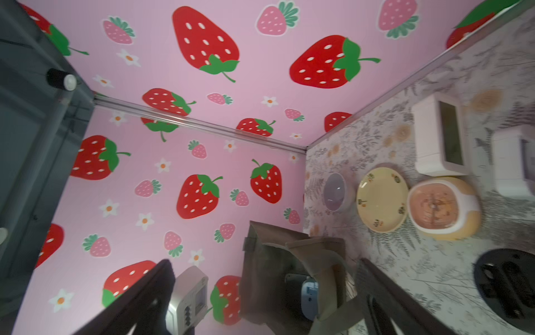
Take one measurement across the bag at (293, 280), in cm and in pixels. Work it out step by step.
Physical size ≈ 30.1 cm
Edges: (241, 276), (345, 285)
Size in the image = √((345 - 241)² + (285 - 276)²) = 104 px
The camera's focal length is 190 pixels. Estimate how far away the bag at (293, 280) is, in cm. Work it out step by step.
Distance = focal length × physical size / size in the image = 190 × 30.1 / 104 = 55.0 cm
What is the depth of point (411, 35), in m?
0.395
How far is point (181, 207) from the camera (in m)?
0.785
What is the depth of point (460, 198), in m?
0.304
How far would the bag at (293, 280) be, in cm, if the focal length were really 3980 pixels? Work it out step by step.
Distance = focal length × physical size / size in the image = 3980 × 30.1 / 104 = 1151.9 cm
